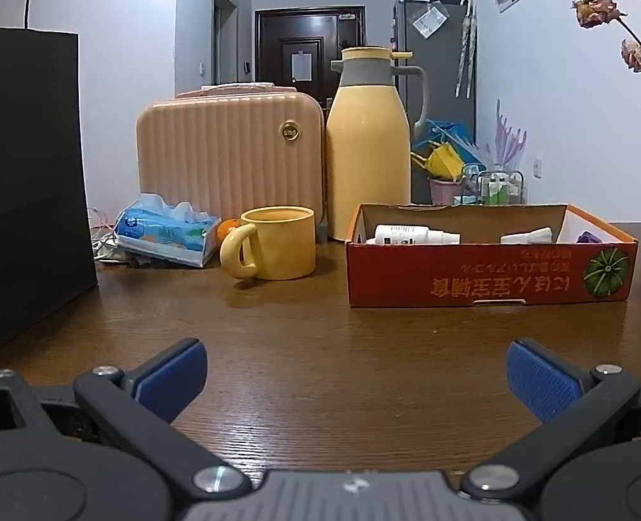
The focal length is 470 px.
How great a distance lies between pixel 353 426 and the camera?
300 millimetres

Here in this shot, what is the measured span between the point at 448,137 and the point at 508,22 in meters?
0.811

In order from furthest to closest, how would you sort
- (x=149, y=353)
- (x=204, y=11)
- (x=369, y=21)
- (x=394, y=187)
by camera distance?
(x=369, y=21)
(x=204, y=11)
(x=394, y=187)
(x=149, y=353)

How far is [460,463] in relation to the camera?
25.6cm

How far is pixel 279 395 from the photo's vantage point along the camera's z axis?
341 mm

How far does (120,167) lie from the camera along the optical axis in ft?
9.376

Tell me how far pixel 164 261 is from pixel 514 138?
84.06 inches

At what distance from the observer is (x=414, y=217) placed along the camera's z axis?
0.676 meters

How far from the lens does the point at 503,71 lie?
2372 millimetres

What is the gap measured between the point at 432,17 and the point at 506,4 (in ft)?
2.739

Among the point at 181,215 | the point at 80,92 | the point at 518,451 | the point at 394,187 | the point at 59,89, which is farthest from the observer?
the point at 80,92

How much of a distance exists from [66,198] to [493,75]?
268.5 cm

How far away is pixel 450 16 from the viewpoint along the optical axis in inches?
112.57

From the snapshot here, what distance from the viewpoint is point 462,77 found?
2982mm

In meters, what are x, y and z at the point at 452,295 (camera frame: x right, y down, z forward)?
(0.136, 0.037, 0.474)

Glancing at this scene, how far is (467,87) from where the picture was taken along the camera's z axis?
299.9 centimetres

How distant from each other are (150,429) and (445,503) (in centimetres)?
5.0

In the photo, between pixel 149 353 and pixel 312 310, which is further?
pixel 312 310

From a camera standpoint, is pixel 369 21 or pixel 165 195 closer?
pixel 165 195

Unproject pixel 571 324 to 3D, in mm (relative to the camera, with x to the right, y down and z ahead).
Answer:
(247, 67, 419)

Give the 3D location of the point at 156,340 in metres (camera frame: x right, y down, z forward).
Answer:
(-0.157, 0.078, 0.430)

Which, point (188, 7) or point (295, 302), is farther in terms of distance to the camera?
point (188, 7)

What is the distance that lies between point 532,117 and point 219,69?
2943 millimetres
